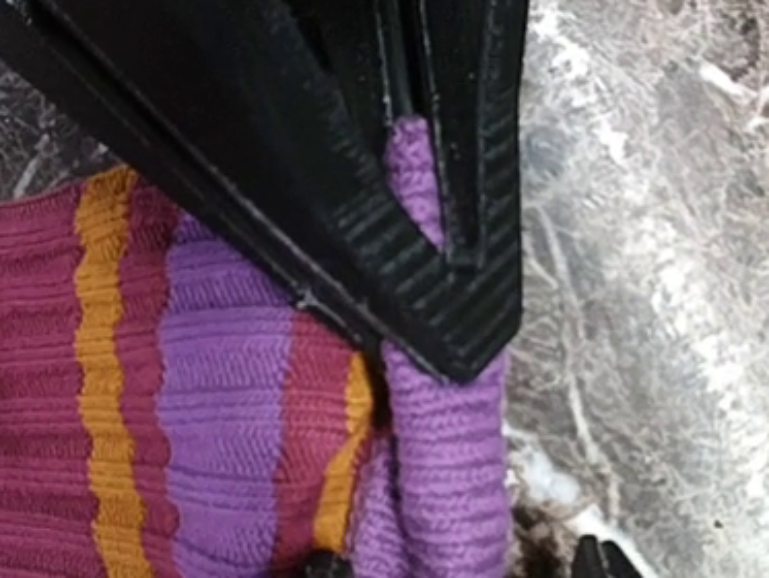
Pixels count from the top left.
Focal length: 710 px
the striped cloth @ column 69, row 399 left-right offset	Left by 6.7 cm.
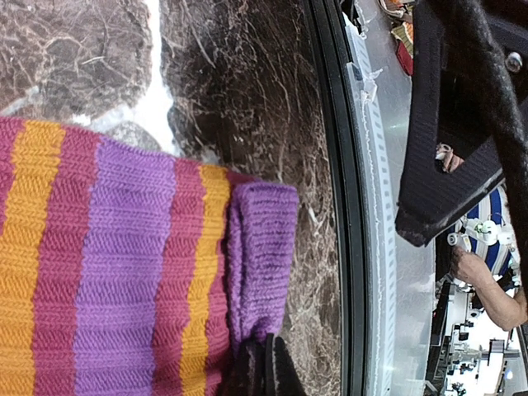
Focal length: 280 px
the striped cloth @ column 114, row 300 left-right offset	Left by 3.6 cm.
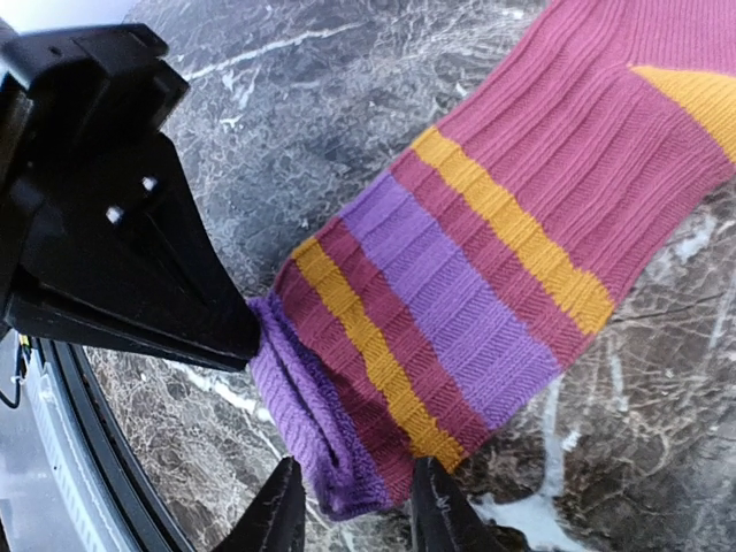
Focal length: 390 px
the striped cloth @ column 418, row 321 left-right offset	Right by 1.6 cm.
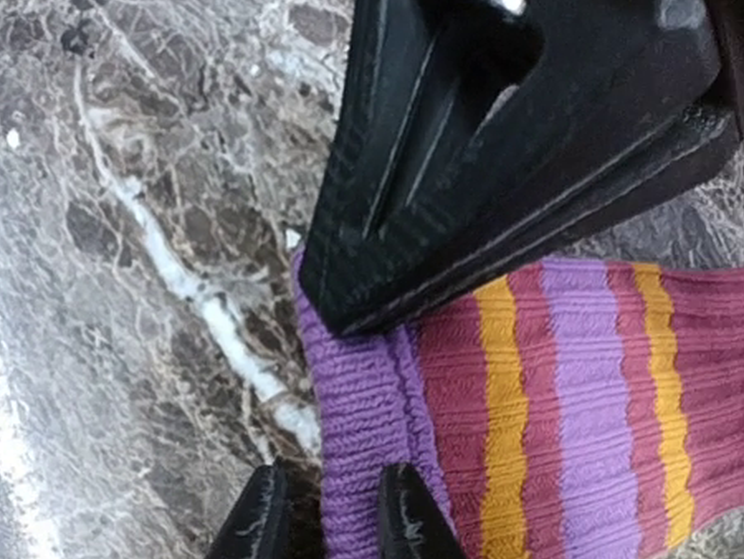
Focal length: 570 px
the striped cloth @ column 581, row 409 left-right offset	Right by 5.7 cm.
